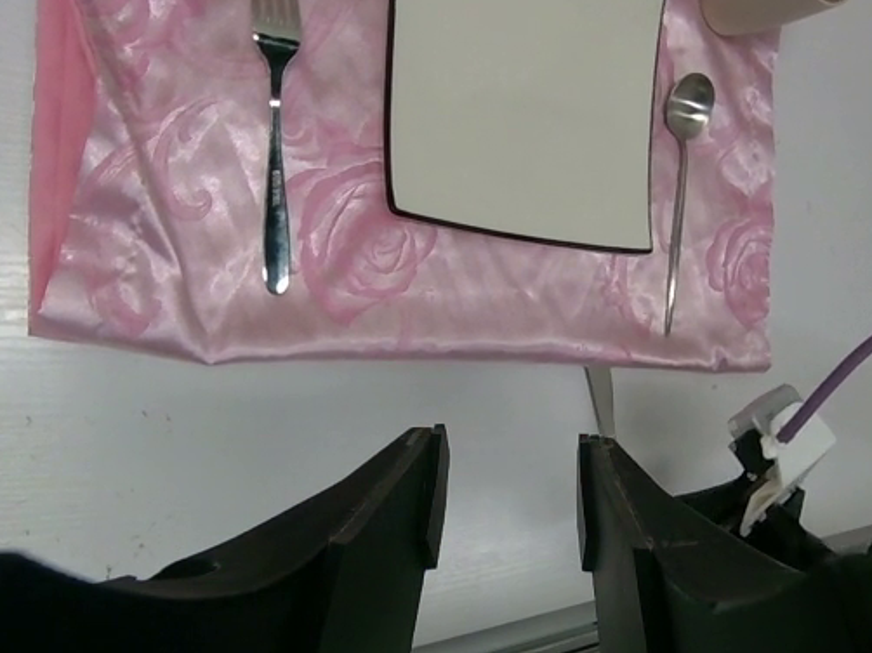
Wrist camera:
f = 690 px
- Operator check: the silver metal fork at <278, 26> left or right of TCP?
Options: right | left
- left
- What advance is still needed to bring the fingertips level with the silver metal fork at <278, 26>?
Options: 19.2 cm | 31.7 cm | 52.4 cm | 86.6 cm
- 31.7 cm
